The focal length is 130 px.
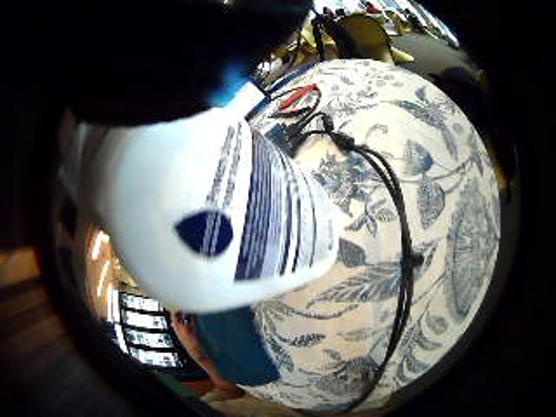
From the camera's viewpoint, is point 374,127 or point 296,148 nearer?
point 374,127

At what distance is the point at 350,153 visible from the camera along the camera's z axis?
0.129 metres

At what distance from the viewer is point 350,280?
0.093 m

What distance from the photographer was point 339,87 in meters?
0.165

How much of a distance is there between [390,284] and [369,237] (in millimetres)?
44

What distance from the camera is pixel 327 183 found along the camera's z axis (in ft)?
0.449

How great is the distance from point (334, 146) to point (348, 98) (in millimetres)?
97

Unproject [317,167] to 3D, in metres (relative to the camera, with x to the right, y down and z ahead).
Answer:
(0.042, -0.040, 0.152)

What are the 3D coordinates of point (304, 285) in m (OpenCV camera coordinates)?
(0.023, 0.085, 0.115)

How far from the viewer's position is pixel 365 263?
9.1cm

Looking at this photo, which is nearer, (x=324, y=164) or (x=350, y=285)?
(x=350, y=285)

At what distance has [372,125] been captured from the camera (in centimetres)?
11.8

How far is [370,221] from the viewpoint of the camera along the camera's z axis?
99mm

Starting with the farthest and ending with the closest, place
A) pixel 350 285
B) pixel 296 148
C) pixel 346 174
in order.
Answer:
pixel 296 148 → pixel 346 174 → pixel 350 285

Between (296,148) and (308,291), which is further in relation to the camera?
(296,148)

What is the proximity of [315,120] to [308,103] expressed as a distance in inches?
2.42

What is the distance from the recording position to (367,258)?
0.092 meters

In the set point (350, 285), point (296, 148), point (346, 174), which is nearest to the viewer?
point (350, 285)

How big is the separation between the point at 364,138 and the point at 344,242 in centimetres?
11.4

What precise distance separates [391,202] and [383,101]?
136 millimetres

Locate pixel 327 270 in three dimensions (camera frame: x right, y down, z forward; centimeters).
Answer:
(4.2, 6.4, 10.8)

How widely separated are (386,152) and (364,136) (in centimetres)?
3.3

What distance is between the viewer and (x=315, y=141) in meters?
0.166
